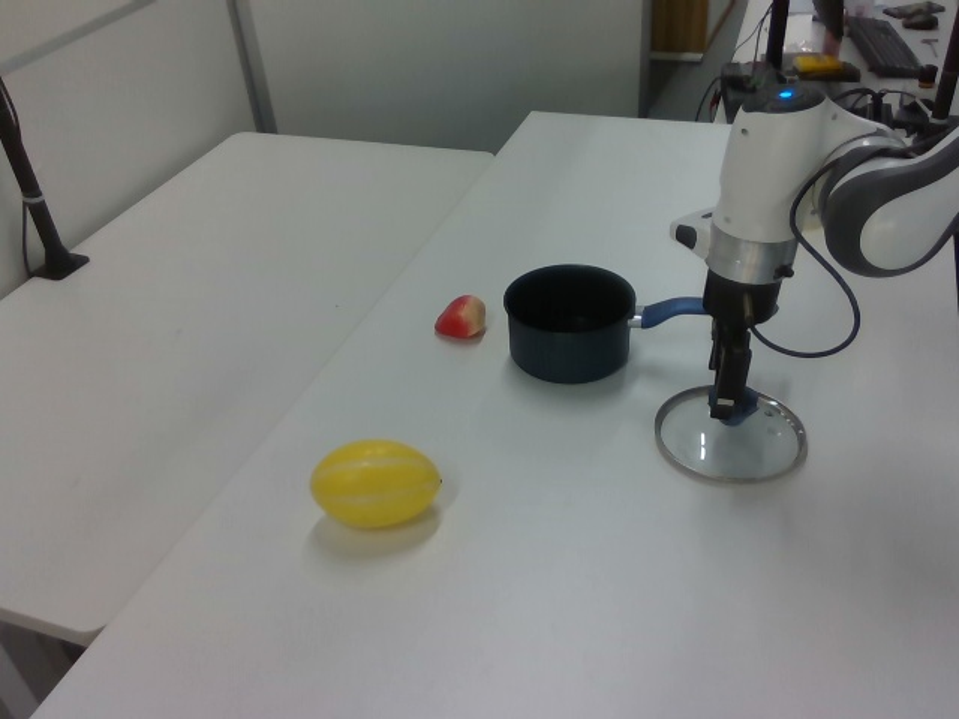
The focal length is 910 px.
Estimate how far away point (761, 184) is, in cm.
84.3
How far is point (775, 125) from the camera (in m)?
0.81
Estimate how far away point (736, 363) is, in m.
0.93
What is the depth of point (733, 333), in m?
0.95
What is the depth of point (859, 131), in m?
0.84
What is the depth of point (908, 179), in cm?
75.7
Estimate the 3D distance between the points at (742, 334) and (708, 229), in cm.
11.6
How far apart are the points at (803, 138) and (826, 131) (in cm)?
2.9
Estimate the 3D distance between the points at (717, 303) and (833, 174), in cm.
17.7
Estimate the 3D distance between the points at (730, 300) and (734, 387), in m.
0.10
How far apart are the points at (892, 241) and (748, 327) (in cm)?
19.7
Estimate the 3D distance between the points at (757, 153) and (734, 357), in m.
0.21
